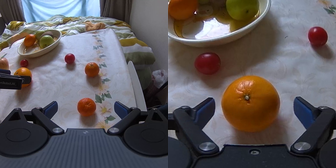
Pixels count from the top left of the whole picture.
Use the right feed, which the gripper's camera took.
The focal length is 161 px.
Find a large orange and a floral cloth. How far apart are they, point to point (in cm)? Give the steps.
Large orange: pixel (250, 104), depth ≈ 13.1 cm
Floral cloth: pixel (298, 68), depth ≈ 21.0 cm
Offset in the image plane ≈ 6.7 cm
Depth offset = 21.0 − 13.1 = 7.9 cm
Distance = √(offset in the image plane² + depth offset²) = √(6.7² + 7.9²) = 10.4 cm
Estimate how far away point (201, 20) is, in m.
0.27
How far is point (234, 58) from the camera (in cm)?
22.1
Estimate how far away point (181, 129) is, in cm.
7.4
